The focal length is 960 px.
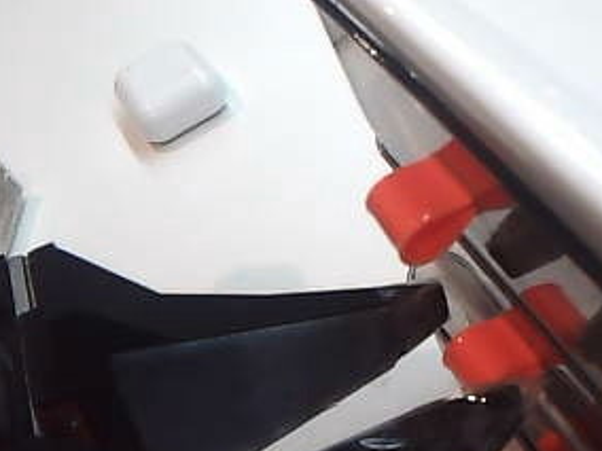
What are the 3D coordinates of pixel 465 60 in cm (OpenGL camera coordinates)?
(2.5, 2.5, -14.2)

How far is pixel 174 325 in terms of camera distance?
197mm

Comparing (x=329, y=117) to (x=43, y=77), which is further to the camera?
(x=43, y=77)

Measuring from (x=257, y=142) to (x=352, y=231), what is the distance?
78 millimetres

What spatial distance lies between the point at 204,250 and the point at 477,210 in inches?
9.07

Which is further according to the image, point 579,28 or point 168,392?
point 168,392

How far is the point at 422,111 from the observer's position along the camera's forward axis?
0.16m

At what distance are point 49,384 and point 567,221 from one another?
11.0 cm

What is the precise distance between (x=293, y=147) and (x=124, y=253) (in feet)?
0.26

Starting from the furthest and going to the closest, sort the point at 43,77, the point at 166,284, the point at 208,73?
1. the point at 43,77
2. the point at 208,73
3. the point at 166,284

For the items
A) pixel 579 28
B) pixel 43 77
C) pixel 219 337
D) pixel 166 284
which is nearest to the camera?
pixel 579 28

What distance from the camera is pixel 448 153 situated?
6.13 inches

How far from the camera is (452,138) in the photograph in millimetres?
147

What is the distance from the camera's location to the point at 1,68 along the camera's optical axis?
1.786ft

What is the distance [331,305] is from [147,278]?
186 mm

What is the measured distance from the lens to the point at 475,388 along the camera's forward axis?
19.6cm

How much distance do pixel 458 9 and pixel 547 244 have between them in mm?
43

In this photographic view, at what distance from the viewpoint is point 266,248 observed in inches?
14.49

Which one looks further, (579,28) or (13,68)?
(13,68)

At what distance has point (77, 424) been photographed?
19.7 cm

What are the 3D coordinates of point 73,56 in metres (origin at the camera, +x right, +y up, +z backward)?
(-0.122, 0.091, -0.526)

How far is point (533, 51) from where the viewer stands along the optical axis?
137 mm

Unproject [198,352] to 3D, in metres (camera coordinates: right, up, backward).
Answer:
(-0.020, -0.025, -0.196)
